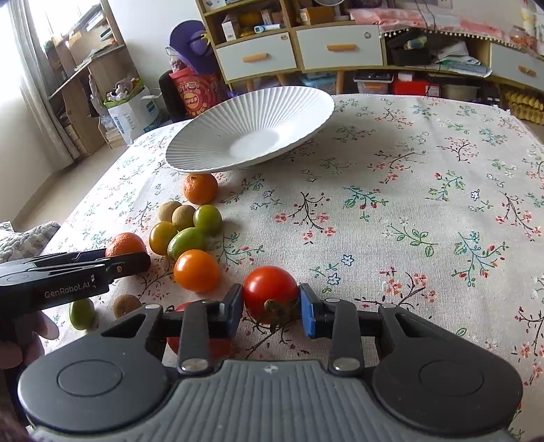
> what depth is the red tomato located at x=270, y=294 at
It's roughly 12.7 centimetres from the lens.
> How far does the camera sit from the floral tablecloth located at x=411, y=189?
20.8 centimetres from the camera.
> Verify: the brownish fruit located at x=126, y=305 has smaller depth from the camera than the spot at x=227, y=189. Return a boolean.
true
